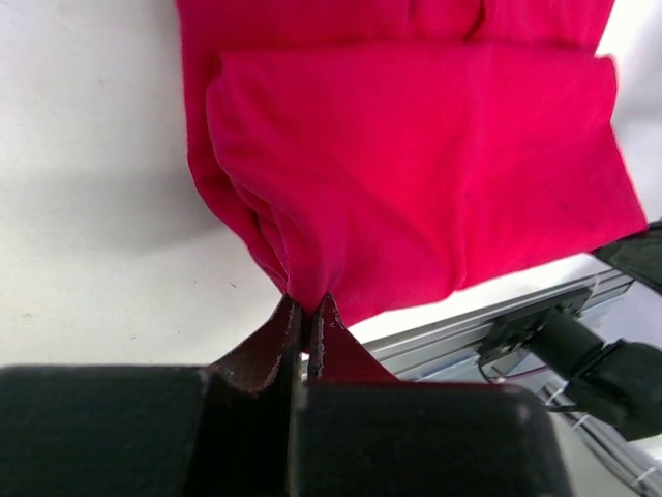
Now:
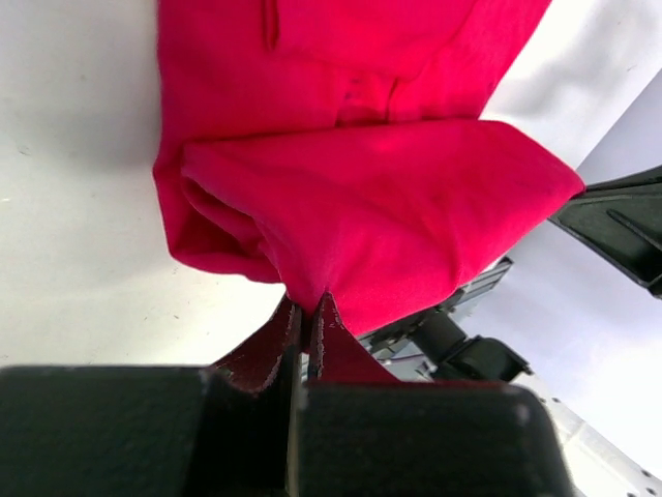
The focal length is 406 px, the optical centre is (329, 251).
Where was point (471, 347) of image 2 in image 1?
[611, 355]
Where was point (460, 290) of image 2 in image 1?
[585, 291]
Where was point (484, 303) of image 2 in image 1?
[616, 313]
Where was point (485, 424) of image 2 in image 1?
on the gripper
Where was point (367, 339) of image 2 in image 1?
[474, 345]
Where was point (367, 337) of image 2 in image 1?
[475, 343]
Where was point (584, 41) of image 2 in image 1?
out of view
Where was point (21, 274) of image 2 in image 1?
[22, 196]
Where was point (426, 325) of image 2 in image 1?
[548, 329]
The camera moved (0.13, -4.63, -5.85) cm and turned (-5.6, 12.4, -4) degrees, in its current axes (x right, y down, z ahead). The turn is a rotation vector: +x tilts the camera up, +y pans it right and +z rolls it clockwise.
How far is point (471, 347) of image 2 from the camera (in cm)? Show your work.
Same point in image 1: (611, 355)
Lens distortion: small
With the camera's turn undone = (611, 355) rotated by (5.6, -12.4, 4) degrees = (487, 319)
Parallax in y = 319 - 347 = -28 px
Pixels from centre = 319 - 251 = 68 px
Depth = (focal length * move down - pixels from centre * move ahead) / parallax = (406 * (-4.63) - 68 * (-5.85)) / (-28) = (-1879.78 - (-397.8)) / (-28) = -1481.98 / (-28) = 52.9 cm
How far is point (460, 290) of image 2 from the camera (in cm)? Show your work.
Same point in image 1: (585, 291)
Lens distortion: small
With the camera's turn undone = (585, 291) rotated by (5.6, -12.4, 4) degrees = (473, 262)
Parallax in y = 262 - 290 = -28 px
Pixels from centre = 262 - 251 = 11 px
Depth = (focal length * move down - pixels from centre * move ahead) / parallax = (406 * (-4.63) - 11 * (-5.85)) / (-28) = (-1879.78 - (-64.35)) / (-28) = -1815.43 / (-28) = 64.8 cm
